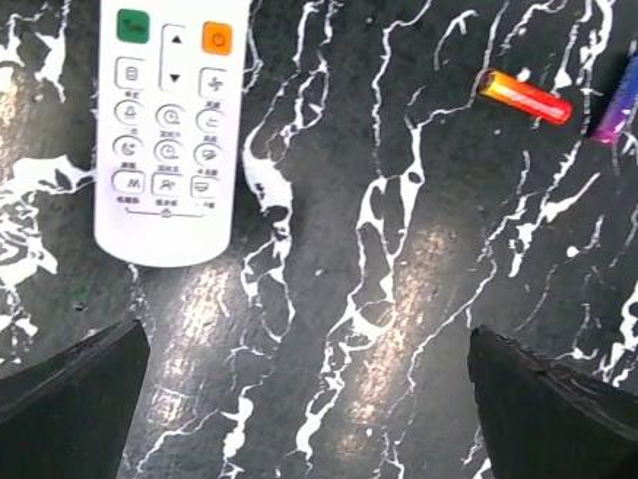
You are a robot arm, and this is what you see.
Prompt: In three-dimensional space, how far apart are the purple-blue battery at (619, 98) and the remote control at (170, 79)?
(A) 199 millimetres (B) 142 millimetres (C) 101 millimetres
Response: A

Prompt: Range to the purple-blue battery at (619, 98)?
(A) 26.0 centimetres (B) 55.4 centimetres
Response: A

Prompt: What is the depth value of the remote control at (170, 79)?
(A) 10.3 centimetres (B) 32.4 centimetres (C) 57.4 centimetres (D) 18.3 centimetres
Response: D

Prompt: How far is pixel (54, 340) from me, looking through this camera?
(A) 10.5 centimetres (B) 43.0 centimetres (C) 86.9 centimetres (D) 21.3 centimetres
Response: D

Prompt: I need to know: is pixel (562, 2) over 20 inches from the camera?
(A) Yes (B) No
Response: B

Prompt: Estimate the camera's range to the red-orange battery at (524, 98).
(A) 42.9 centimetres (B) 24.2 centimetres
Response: B

